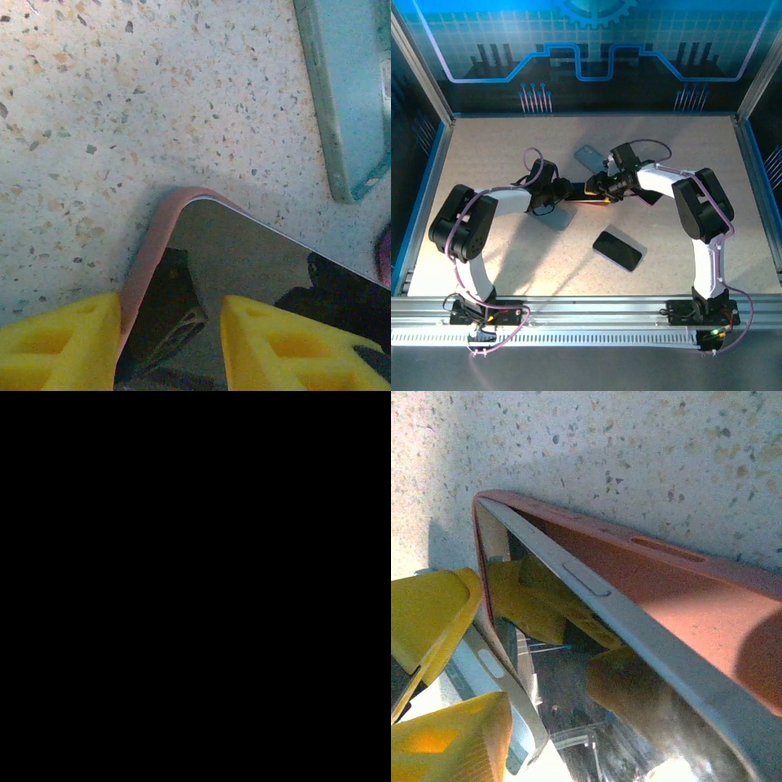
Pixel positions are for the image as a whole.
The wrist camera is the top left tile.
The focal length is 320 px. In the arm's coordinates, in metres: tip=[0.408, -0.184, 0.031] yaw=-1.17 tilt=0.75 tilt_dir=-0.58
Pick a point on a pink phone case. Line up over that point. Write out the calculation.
Pink phone case: pixel (149, 252)
Spot straight below the gripper: (161, 306)
Offset right in the image ≈ -0.001 m
Offset up in the image ≈ 0.017 m
Image right, in the arm's axes = (cos(yaw), sin(yaw)) = (cos(-1.17), sin(-1.17)) = (0.390, -0.921)
Image up, in the arm's axes = (-sin(yaw), cos(yaw)) = (0.921, 0.390)
Move = offset right · image right + offset up · image up = -0.001 · (0.390, -0.921) + 0.017 · (0.921, 0.390) = (0.015, 0.008) m
Goal = tip + move = (0.408, -0.184) + (0.015, 0.008) = (0.423, -0.176) m
Distance to move = √(0.015² + 0.008²) = 0.017 m
Lined up already (within 0.02 m)? 0.017 < 0.02, so yes
